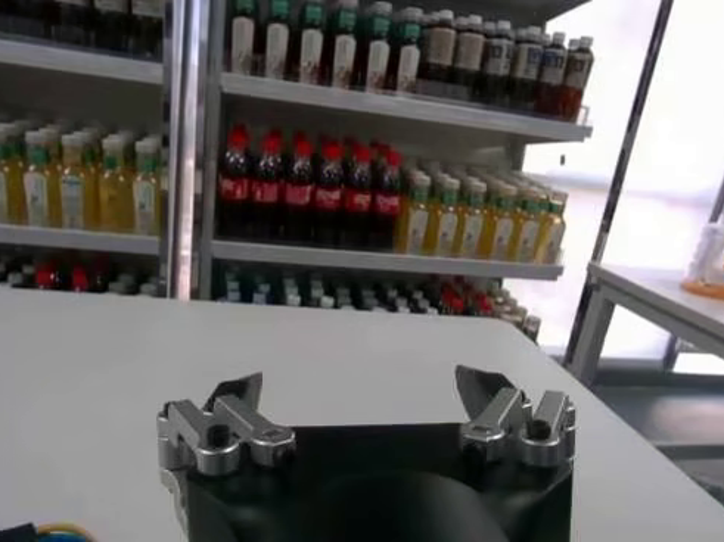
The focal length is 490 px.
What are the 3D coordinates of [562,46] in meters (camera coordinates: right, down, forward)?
(0.464, -0.521, 1.144)

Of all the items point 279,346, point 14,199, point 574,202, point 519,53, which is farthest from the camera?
point 574,202

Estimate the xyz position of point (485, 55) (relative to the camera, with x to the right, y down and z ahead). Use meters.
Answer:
(0.283, -0.495, 1.129)

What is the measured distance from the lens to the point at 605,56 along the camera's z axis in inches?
65.59

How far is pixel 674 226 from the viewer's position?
2.064m

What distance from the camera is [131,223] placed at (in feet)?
3.478

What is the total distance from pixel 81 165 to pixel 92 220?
116 millimetres

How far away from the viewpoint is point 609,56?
5.478ft

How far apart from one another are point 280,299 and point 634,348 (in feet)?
6.076

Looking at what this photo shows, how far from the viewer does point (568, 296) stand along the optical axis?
1.943m

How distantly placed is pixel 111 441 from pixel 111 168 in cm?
84.2

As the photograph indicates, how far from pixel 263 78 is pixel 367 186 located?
0.322 metres

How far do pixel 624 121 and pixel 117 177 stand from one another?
1665 millimetres

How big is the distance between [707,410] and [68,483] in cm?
257.0

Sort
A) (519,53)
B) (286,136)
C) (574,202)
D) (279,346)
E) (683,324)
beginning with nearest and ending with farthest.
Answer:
(279,346), (683,324), (519,53), (286,136), (574,202)

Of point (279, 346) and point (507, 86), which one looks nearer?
point (279, 346)

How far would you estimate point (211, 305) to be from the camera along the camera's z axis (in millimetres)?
579

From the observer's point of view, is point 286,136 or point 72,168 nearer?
point 72,168

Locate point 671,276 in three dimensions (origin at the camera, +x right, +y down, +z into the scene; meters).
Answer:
(0.698, 0.012, 1.111)

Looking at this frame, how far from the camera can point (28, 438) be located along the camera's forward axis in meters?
0.329

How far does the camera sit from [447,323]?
0.632 meters

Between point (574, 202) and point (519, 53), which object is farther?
point (574, 202)

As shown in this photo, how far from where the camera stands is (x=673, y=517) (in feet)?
1.117
